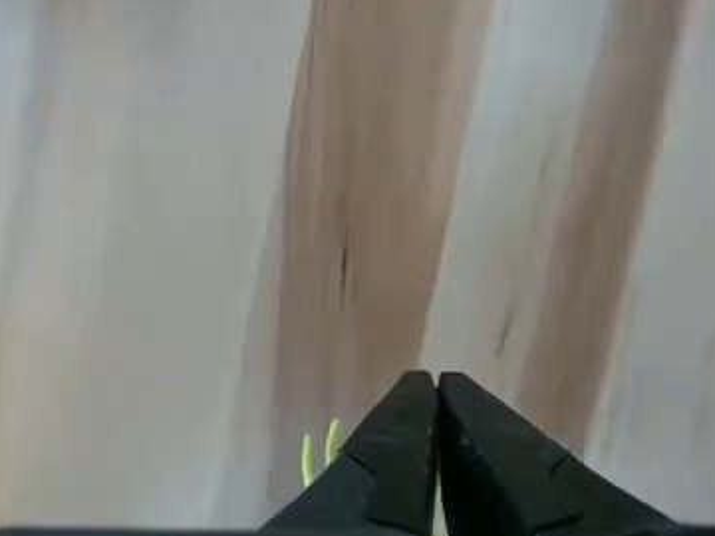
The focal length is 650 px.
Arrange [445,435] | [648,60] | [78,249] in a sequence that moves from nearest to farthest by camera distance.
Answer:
[445,435]
[648,60]
[78,249]

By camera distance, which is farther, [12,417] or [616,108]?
[12,417]

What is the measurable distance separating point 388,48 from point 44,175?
9.5cm

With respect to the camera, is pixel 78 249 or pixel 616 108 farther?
pixel 78 249

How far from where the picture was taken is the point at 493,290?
0.154 meters

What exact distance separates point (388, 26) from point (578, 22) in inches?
1.77

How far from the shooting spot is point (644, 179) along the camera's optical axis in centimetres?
14.8

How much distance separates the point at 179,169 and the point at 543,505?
0.131 m

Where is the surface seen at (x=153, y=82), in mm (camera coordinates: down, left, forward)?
(-47, 51, 167)

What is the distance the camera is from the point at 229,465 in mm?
164

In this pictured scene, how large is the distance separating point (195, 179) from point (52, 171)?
0.128 feet

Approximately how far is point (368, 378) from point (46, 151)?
0.335 ft

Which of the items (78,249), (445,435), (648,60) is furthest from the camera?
(78,249)

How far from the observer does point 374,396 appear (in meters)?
0.158

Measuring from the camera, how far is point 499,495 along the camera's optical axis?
6.8 centimetres

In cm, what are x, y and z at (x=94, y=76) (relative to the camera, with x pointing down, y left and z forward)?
(-4.9, 6.7, 16.9)

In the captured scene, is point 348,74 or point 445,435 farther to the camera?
point 348,74

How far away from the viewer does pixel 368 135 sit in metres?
0.158

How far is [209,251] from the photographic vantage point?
165 millimetres

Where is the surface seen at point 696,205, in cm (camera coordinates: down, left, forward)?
(-1.5, -7.9, 14.7)

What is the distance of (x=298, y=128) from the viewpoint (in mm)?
161

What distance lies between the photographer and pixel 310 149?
0.160 meters

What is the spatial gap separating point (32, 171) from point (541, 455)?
0.500ft
